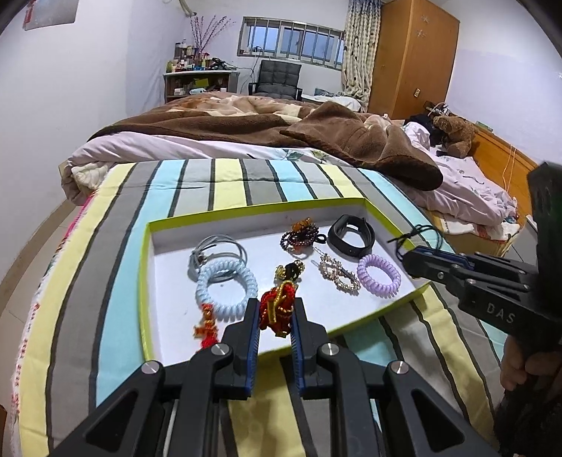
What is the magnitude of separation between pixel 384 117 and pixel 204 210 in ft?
5.020

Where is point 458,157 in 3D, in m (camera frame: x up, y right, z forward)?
(0.497, 1.174, 1.130)

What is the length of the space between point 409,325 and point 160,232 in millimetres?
270

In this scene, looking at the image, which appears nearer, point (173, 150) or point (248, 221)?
point (248, 221)

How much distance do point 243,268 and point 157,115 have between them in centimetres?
70.3

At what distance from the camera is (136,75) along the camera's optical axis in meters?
1.316

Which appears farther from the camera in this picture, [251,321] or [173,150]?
[173,150]

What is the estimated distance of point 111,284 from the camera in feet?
0.561

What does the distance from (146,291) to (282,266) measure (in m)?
0.124

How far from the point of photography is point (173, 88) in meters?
1.927

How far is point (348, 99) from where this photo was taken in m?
2.111

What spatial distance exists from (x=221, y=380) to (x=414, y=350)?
0.192 meters

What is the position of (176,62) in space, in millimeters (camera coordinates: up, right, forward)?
(1810, -1080, 1799)

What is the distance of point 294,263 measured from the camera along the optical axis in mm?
209

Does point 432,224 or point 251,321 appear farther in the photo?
point 432,224

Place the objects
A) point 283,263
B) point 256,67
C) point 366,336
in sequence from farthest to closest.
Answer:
point 256,67, point 283,263, point 366,336

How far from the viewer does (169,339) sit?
0.146 meters

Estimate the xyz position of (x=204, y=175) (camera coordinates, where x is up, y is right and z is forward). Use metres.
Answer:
(0.086, -0.122, 0.348)

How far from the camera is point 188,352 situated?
0.467 ft

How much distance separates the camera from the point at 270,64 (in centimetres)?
205.0

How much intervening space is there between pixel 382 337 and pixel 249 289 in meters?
0.129

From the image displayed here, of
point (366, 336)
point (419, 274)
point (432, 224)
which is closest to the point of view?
point (419, 274)

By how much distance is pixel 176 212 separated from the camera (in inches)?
10.73
